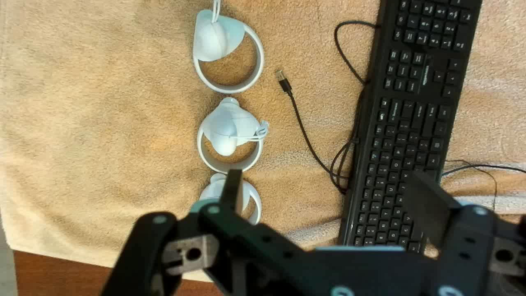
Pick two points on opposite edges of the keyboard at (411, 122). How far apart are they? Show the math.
Real span ≈ 13.9 cm
Edges: (360, 112), (451, 130)
Span in pixels = √((451 - 360)² + (130 - 112)²) = 93 px
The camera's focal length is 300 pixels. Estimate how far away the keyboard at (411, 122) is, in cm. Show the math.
Depth = focal length × real span / span in pixels = 300 × 13.9 / 93 = 44.8 cm
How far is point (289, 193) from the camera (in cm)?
46.6
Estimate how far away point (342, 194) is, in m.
0.471
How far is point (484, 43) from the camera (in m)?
0.439
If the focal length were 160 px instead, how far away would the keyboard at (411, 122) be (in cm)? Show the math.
Depth = focal length × real span / span in pixels = 160 × 13.9 / 93 = 23.9 cm
